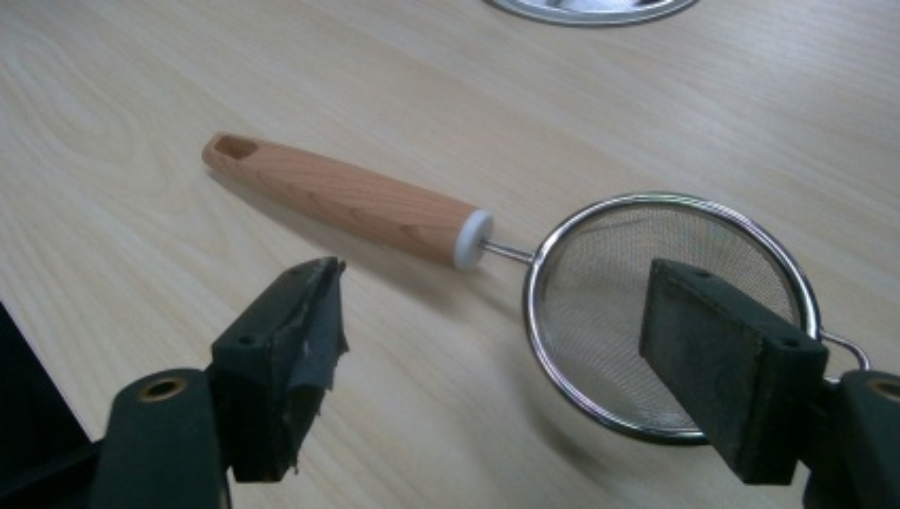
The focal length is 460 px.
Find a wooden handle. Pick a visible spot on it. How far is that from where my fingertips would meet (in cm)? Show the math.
Where the fingertips would meet: pixel (485, 281), depth ≈ 11.2 cm
Wooden handle: pixel (372, 206), depth ≈ 14.6 cm
Forward = object depth − fingertip depth = 14.6 − 11.2 = 3.4 cm
Right of the fingertips ≈ -3.3 cm
Down from the fingertips ≈ -2.2 cm
Distance = √(forward² + right² + down²) = √(3.4² + (-3.3)² + (-2.2)²) = 5.2 cm
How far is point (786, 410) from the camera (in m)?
0.066
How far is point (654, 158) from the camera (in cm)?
18.3
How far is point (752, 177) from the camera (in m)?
0.176
